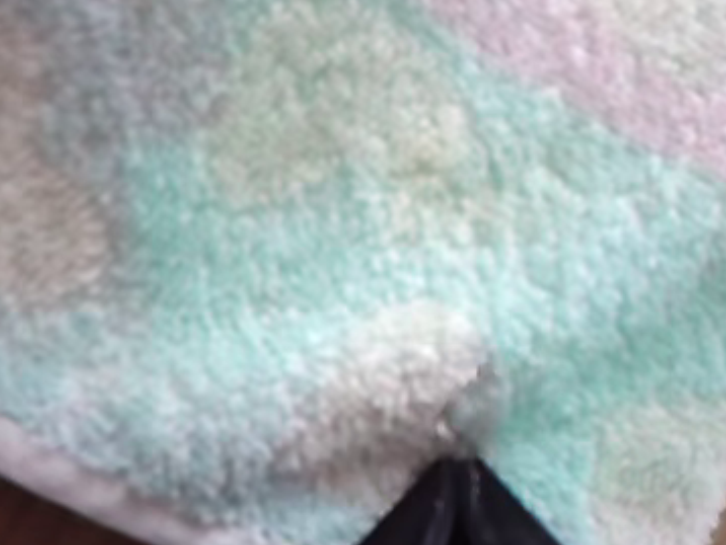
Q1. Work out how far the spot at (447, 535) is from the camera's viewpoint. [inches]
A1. 4.4 in

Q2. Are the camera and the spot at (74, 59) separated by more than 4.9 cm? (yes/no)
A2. yes

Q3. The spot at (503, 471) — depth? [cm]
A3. 13.0 cm

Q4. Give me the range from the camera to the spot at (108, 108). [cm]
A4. 11.8 cm

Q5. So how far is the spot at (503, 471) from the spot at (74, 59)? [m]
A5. 0.079 m

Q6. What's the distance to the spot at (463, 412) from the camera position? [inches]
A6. 5.0 in

